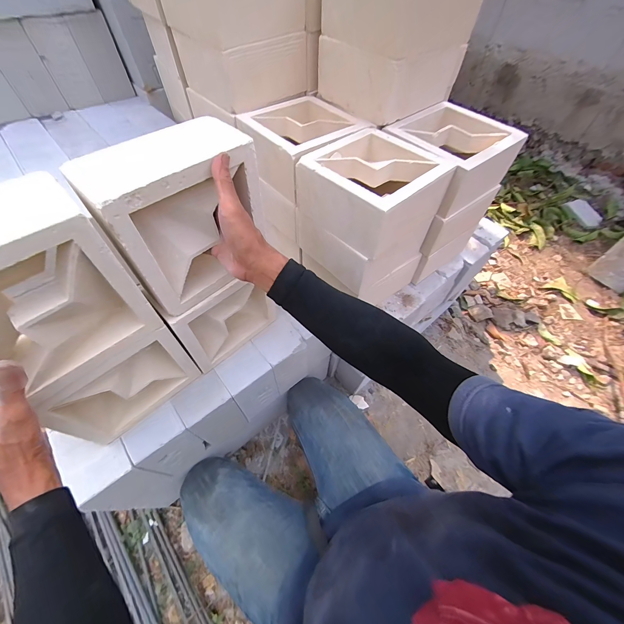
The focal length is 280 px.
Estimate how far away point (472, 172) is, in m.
0.53
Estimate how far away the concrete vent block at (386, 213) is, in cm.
50.5
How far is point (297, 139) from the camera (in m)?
0.53
